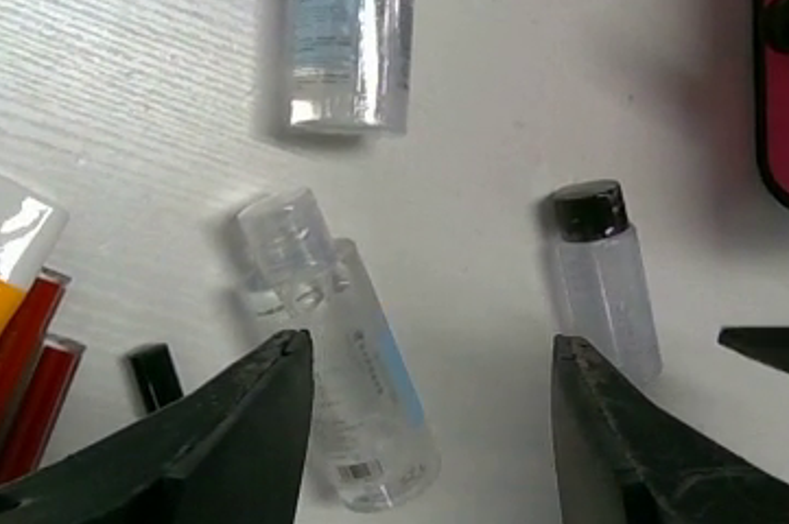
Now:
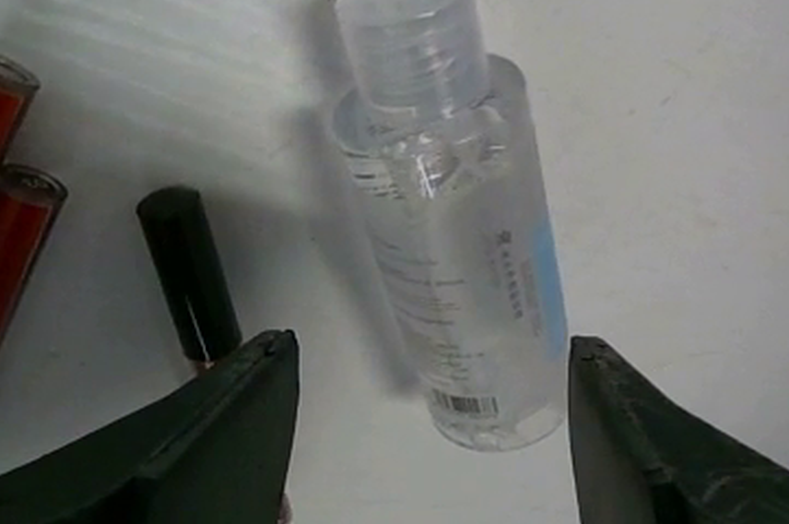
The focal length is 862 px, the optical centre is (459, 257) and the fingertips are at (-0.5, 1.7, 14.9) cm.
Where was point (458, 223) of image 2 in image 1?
[328, 329]
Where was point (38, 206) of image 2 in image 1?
[68, 352]
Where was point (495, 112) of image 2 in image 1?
[340, 262]
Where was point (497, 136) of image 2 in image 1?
[343, 275]
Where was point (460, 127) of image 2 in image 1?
[318, 269]
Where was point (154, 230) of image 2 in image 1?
[140, 367]
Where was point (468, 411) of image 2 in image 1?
[362, 476]
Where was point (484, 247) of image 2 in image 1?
[347, 343]
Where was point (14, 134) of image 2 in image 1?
[55, 309]
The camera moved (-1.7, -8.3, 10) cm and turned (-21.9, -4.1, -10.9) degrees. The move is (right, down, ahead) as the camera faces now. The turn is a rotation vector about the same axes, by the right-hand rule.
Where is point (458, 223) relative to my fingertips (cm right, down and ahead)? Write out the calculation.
In image 1: (328, 329)
Lens distortion: small
Corrected for the turn = (328, 329) rotated by (21.9, 4.1, 10.9) degrees = (407, -28)
Disparity in y = -28 - 223 = -251 px
Pixels from centre = -28 - 257 = -285 px
Depth = (focal length × move down - pixels from centre × move ahead) / disparity = (862 × (-8.3) - (-285) × 10) / (-251) = (-7154.6 - (-2850)) / (-251) = -4304.6 / (-251) = 17.1 cm
Right of the camera = (x - centre x) × depth / focal length = (458 - 459) × 17.1 / 862 = 0.0 cm
Down from the camera = (y - centre y) × depth / focal length = (223 - 257) × 17.1 / 862 = -0.7 cm
Offset = (right, down, depth) - fingertips = (0.0, -0.7, 17.1) - (-0.5, 1.7, 14.9) = (0.5, -2.4, 2.2) cm
Between the fingers? no
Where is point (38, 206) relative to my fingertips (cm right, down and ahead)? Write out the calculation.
In image 1: (68, 352)
Lens distortion: small
Corrected for the turn = (68, 352) rotated by (21.9, 4.1, 10.9) degrees = (145, -53)
Disparity in y = -53 - 206 = -259 px
Pixels from centre = -53 - 257 = -310 px
Depth = (focal length × move down - pixels from centre × move ahead) / disparity = (862 × (-8.3) - (-310) × 10) / (-259) = (-7154.6 - (-3100)) / (-259) = -4054.6 / (-259) = 15.7 cm
Right of the camera = (x - centre x) × depth / focal length = (38 - 459) × 15.7 / 862 = -7.7 cm
Down from the camera = (y - centre y) × depth / focal length = (206 - 257) × 15.7 / 862 = -0.9 cm
Offset = (right, down, depth) - fingertips = (-7.7, -0.9, 15.7) - (-0.5, 1.7, 14.9) = (-7.2, -2.6, 0.8) cm
Between the fingers? no
